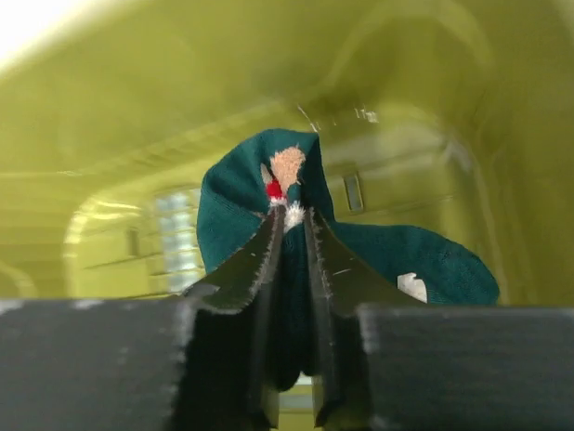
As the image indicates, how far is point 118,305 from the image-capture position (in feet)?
0.125

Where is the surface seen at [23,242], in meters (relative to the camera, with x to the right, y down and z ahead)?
(-0.204, 0.021, 0.294)

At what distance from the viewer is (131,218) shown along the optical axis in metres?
0.306

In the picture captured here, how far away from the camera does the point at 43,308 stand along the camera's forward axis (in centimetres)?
3.8

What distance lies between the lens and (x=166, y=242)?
0.290 meters

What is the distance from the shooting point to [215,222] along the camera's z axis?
0.166 metres

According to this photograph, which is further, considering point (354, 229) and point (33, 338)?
point (354, 229)

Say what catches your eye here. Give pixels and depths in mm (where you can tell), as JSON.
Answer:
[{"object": "green bin", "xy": [103, 132]}, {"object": "teal sock", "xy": [230, 215], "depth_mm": 163}]

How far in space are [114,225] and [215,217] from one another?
18.3cm

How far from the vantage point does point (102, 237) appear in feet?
1.036

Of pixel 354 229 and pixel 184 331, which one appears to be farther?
pixel 354 229

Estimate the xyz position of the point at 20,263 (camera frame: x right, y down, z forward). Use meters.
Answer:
(-0.206, 0.037, 0.293)

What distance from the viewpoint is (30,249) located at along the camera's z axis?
29.8 centimetres

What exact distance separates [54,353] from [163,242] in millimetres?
265

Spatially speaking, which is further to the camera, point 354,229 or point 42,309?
point 354,229

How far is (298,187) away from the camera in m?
0.149
